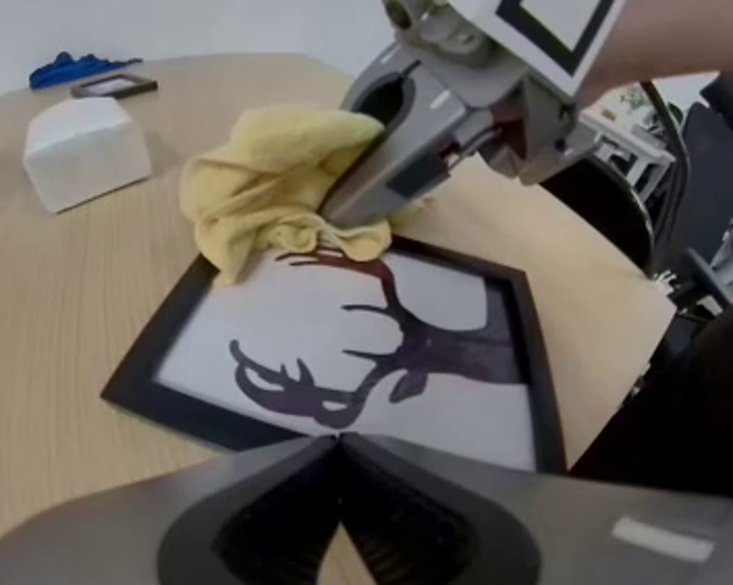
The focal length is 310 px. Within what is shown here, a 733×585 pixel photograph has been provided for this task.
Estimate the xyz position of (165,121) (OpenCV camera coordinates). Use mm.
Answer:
(-241, -211, 304)

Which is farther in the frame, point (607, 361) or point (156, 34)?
point (156, 34)

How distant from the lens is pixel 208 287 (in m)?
0.151

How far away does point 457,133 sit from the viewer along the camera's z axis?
0.136 m

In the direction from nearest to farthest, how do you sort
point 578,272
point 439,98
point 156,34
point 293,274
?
point 439,98 < point 293,274 < point 578,272 < point 156,34

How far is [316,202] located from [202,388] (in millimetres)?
115

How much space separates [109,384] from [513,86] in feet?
0.664

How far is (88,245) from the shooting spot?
0.158m

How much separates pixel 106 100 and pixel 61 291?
0.195 metres

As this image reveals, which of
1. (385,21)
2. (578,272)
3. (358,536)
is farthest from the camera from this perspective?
(385,21)

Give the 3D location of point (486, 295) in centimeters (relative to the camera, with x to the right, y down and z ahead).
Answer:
(7.6, 0.2, 19.5)

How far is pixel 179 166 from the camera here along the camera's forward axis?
23.8cm

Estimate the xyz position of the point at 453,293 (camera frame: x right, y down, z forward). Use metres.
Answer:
(0.053, 0.001, 0.188)

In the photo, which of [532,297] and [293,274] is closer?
[293,274]

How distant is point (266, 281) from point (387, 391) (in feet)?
0.280

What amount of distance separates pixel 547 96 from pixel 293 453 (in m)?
0.170

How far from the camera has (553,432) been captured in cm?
13.5

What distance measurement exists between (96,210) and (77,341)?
0.402 feet

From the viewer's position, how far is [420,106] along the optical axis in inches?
5.39

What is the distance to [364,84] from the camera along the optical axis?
172 mm

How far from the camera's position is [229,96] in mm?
392

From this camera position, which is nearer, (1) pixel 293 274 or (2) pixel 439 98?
(2) pixel 439 98

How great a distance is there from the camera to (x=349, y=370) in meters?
0.139
